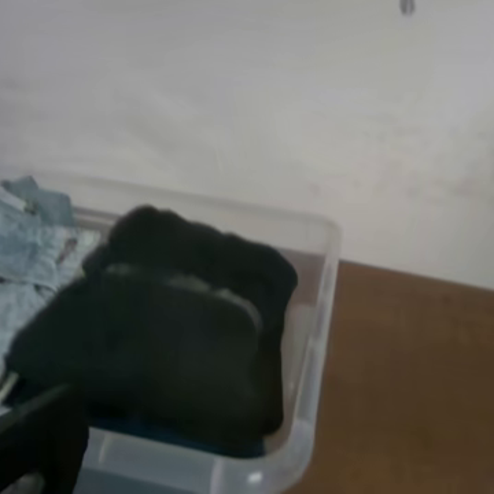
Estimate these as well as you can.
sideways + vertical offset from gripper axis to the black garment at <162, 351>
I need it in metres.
0.064 m to the left; 0.061 m down
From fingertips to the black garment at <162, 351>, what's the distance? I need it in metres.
0.130 m
